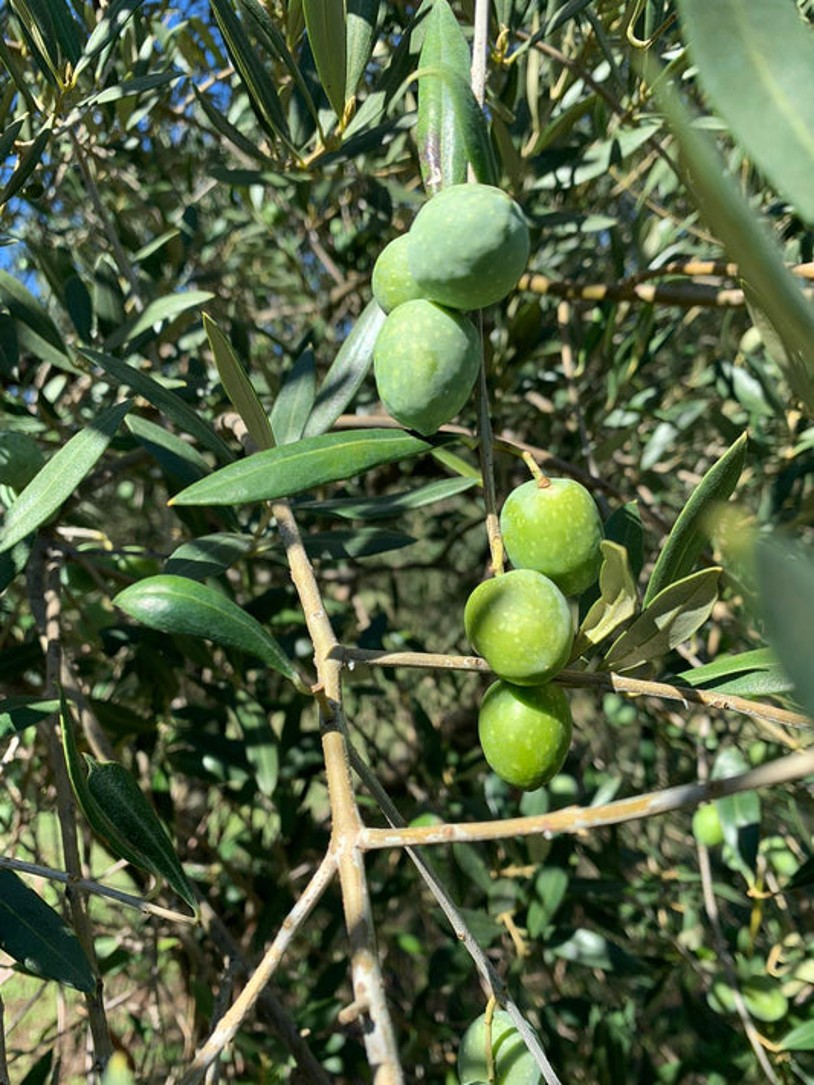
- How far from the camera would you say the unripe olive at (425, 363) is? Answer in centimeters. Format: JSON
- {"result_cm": 21.9}
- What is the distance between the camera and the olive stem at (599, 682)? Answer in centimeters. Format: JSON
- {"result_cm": 21.5}
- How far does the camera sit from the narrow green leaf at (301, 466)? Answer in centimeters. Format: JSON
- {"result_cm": 23.5}
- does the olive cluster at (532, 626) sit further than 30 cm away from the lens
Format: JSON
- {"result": false}
